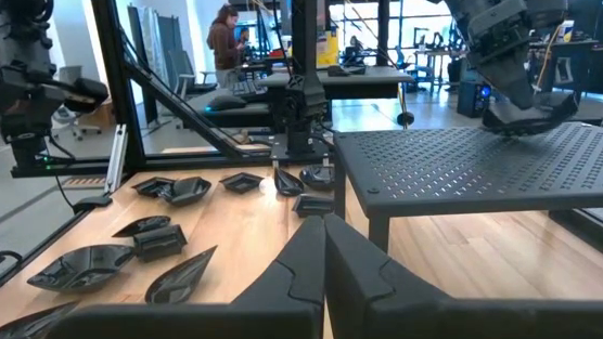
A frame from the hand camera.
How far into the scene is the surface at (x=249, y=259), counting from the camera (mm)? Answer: approximately 432 mm
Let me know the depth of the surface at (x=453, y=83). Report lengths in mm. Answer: approximately 4701 mm
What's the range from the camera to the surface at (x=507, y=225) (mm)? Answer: approximately 488 mm
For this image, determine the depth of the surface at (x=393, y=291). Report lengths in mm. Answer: approximately 62 mm
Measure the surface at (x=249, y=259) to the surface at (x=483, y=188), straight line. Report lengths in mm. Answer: approximately 275 mm
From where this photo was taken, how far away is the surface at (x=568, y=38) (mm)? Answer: approximately 4141 mm
